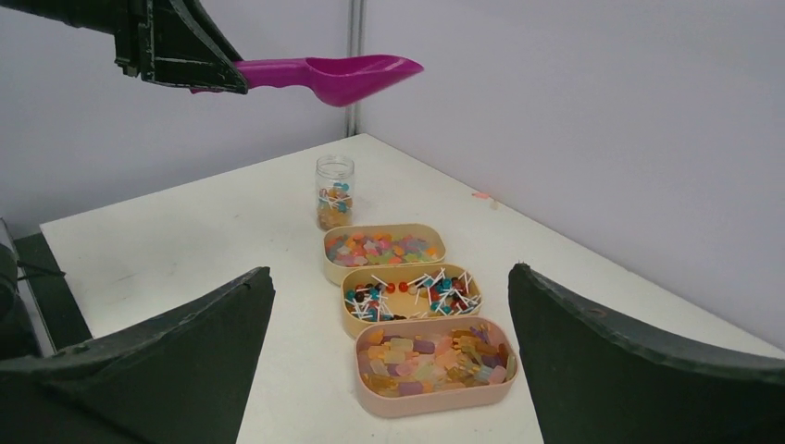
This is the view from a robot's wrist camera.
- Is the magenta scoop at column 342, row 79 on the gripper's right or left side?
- left
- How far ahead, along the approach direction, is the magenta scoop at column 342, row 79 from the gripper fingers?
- roughly 27.5 cm
